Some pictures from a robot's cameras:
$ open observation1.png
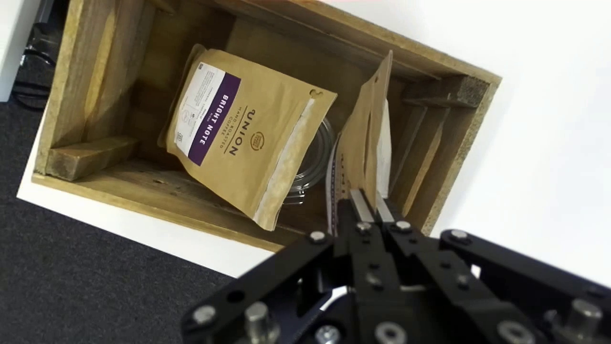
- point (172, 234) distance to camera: 17.2in.
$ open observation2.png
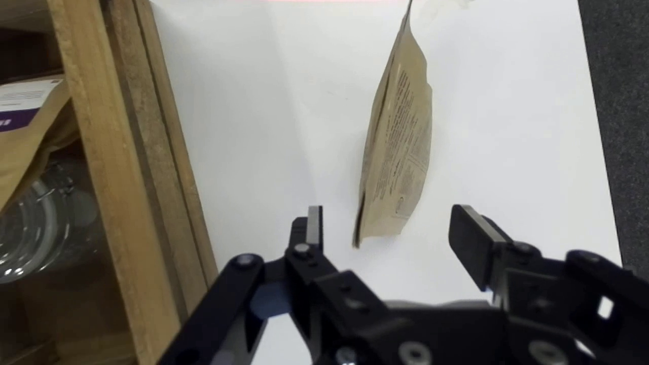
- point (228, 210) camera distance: 14.3in.
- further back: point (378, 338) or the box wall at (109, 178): The box wall at (109, 178).
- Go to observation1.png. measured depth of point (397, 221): 5.3in.
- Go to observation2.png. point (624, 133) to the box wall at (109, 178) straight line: 54.2in.
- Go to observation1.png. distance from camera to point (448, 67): 11.2in.
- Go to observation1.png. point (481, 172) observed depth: 18.1in.
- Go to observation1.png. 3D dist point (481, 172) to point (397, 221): 15.3in.
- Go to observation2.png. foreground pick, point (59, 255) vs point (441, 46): Point (59, 255).
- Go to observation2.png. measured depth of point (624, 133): 42.1in.
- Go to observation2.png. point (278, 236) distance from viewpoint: 14.2in.
